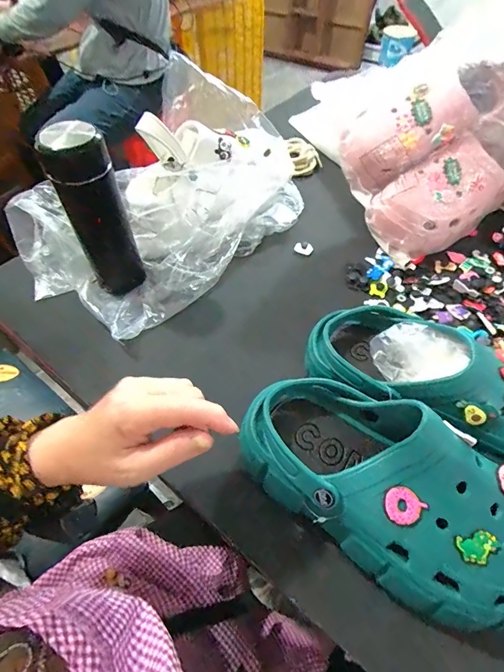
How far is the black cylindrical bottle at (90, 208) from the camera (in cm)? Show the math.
Edge pixels: (57, 122), (139, 286)
Actual span ≈ 21.6 cm
Span in the image = √((139 - 57)² + (286 - 122)²) = 183 px
Focal length ≈ 370 px
Distance = focal length · actual span / span in the image = 370 · 21.6 / 183 = 43.7 cm
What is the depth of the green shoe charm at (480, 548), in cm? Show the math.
Edge pixels: (454, 544), (501, 544)
Actual span ≈ 3.3 cm
Span in the image = 501 - 454 = 47 px
Distance = focal length · actual span / span in the image = 370 · 3.3 / 47 = 26.0 cm
